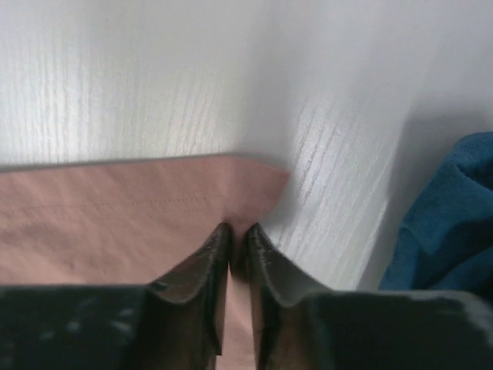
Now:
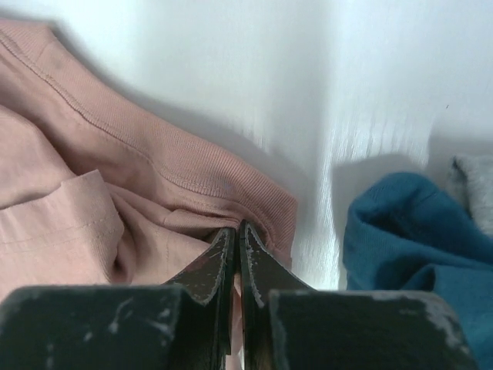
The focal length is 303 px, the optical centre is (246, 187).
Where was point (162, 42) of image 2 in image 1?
out of view
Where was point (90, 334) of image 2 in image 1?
on the gripper
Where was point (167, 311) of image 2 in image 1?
on the gripper
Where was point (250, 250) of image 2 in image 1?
on the gripper
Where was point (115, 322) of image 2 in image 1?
on the gripper
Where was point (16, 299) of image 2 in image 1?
on the gripper
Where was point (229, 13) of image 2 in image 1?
out of view
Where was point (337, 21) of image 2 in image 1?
out of view
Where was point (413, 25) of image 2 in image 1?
out of view
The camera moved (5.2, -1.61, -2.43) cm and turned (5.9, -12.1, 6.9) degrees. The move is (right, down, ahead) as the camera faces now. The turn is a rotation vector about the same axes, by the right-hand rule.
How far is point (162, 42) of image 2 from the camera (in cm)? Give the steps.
Same point in image 1: out of view, so can't triangulate
Depth ≈ 13.1 cm
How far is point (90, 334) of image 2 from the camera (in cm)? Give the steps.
Same point in image 1: it moves with the camera, so can't triangulate
Depth ≈ 3.1 cm
